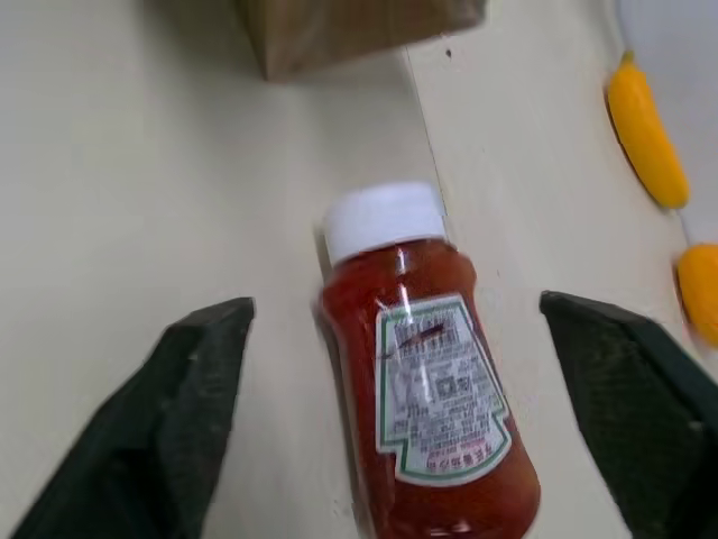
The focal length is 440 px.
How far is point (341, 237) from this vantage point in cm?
16.5

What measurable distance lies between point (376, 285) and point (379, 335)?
17 mm

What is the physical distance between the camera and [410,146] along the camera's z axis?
0.248 metres

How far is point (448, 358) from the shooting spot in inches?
5.74

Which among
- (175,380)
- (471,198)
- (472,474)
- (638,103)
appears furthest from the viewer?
(638,103)

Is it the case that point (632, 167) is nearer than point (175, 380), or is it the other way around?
point (175, 380)

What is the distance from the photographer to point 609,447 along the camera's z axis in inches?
3.06

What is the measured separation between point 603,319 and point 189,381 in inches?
2.76

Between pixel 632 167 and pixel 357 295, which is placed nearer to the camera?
pixel 357 295

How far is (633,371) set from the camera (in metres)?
0.069

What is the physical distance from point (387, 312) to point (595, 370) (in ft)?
0.250

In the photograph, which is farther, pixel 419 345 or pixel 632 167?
pixel 632 167

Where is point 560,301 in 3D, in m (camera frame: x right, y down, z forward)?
(0.043, 0.006, 0.093)

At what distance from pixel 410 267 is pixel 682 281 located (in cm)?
43.1

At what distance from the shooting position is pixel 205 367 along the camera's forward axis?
0.073 m

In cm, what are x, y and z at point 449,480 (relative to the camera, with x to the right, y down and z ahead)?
(2.9, 6.4, 13.4)

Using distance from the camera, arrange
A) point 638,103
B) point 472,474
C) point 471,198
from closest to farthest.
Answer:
1. point 472,474
2. point 471,198
3. point 638,103

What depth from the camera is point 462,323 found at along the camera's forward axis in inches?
6.07

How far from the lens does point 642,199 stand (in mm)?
470

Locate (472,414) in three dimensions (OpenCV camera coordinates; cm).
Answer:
(3.8, 4.6, 14.1)

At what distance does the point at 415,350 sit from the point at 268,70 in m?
0.141

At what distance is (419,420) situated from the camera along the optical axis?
0.138 m

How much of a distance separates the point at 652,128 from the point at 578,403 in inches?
17.94
